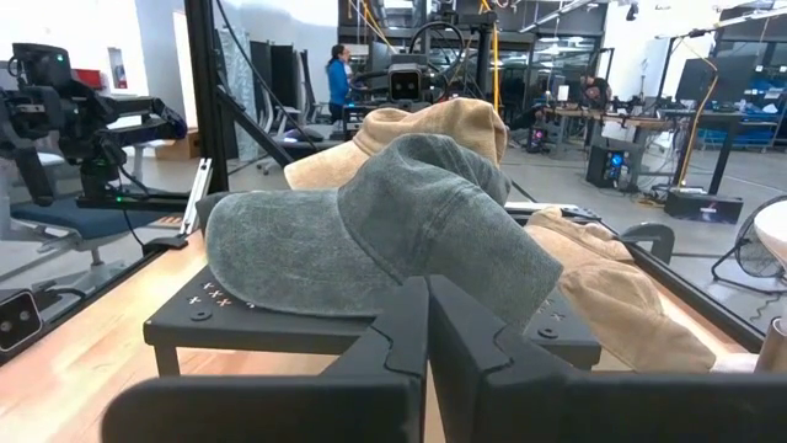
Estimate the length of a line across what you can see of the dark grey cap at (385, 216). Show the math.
Real size ≈ 8.8 cm
Opposite edges: (380, 305), (389, 146)
Apparent size = √((389 − 380)² + (305 − 146)²) = 159 px
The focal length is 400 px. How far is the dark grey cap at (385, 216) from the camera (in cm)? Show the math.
Distance from the camera = focal length × real size ÷ apparent size = 400 × 8.8 ÷ 159 = 22.1 cm
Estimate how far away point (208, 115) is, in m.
0.709
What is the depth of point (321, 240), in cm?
21.6
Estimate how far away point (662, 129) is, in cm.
436.6
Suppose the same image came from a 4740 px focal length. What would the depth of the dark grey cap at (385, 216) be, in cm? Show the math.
Distance from the camera = focal length × real size ÷ apparent size = 4740 × 8.8 ÷ 159 = 262.3 cm
